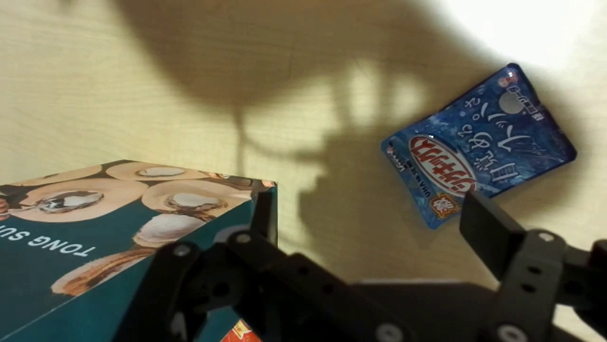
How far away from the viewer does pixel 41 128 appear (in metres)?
0.473

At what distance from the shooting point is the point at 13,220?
240 millimetres

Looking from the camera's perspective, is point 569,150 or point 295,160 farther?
point 295,160

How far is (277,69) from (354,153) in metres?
0.109

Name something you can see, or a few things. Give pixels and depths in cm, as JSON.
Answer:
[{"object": "green bag", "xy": [109, 257], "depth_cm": 19.8}, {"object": "packet", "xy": [479, 143], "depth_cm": 27.6}, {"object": "table", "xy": [156, 128], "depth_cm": 40.1}]

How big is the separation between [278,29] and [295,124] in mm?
89

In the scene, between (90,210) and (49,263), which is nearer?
(49,263)

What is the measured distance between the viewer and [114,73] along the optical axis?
0.404 metres

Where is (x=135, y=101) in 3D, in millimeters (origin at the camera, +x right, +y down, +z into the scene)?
(-197, -81, 403)

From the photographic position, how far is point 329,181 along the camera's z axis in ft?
1.113

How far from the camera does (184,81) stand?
14.65 inches

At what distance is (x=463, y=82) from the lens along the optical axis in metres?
0.278

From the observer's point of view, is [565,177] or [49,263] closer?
[49,263]

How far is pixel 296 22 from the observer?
31.4 cm

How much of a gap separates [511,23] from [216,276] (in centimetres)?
27.3

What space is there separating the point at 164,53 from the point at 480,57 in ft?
1.008

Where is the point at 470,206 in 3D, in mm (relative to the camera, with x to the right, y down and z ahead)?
(72, 15, 153)

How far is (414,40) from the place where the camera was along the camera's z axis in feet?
0.929
